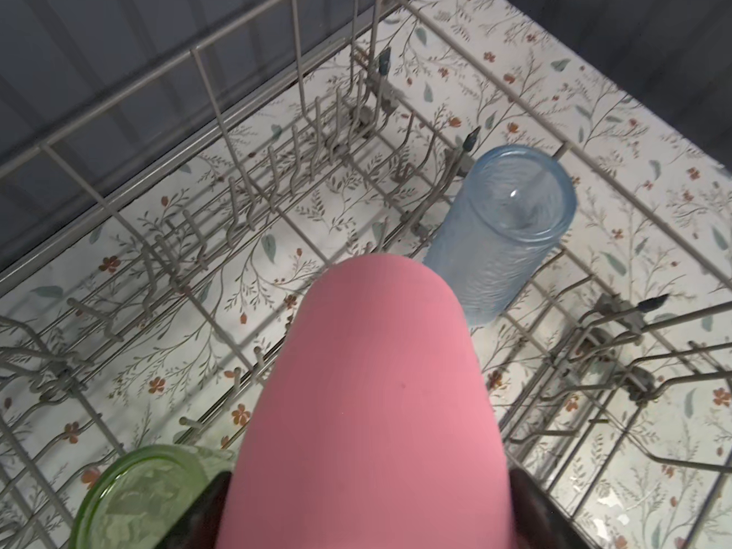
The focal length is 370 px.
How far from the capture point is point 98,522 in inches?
6.31

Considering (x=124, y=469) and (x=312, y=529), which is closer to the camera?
(x=312, y=529)

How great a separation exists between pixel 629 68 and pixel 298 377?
2.149 feet

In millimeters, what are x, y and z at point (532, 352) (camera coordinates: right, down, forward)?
(169, 74, 376)

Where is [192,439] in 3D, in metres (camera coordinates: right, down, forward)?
(-0.152, 0.136, 0.327)

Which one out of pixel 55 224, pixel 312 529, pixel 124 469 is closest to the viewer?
pixel 312 529

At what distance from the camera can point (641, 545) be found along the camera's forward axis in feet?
1.072

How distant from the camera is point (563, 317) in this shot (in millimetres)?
390

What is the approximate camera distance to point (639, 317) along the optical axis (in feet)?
1.006

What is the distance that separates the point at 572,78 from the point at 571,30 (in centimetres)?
10.3

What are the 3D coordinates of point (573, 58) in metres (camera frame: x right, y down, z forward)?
(0.287, -0.278, 0.513)

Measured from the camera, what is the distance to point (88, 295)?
14.12 inches

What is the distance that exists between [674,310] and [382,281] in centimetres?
43.5

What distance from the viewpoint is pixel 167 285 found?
369mm

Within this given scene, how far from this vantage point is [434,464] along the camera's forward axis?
0.070 meters

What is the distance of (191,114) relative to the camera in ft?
1.408

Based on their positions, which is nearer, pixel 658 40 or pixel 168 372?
pixel 168 372

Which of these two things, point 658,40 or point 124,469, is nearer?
point 124,469

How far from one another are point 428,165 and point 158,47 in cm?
29.3

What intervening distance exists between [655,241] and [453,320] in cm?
44.7

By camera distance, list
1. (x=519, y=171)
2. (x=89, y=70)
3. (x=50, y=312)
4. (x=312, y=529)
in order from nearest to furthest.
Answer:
1. (x=312, y=529)
2. (x=519, y=171)
3. (x=89, y=70)
4. (x=50, y=312)

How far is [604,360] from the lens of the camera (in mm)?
374

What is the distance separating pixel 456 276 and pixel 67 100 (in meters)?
0.360
